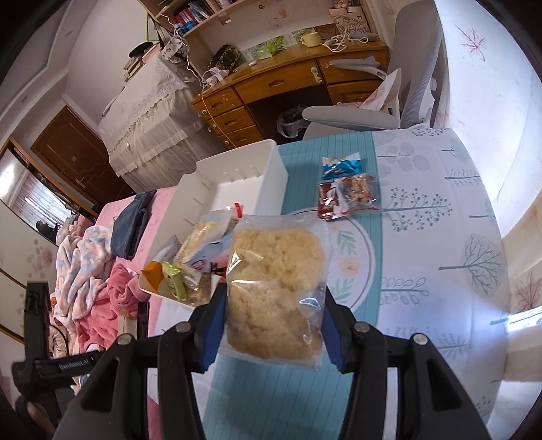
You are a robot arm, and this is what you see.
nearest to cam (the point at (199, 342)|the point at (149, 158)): point at (199, 342)
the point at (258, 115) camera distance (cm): 118.3
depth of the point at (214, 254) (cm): 25.1
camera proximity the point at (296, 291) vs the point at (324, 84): point at (296, 291)
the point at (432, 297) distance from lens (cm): 20.5
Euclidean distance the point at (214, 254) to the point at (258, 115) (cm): 122.1
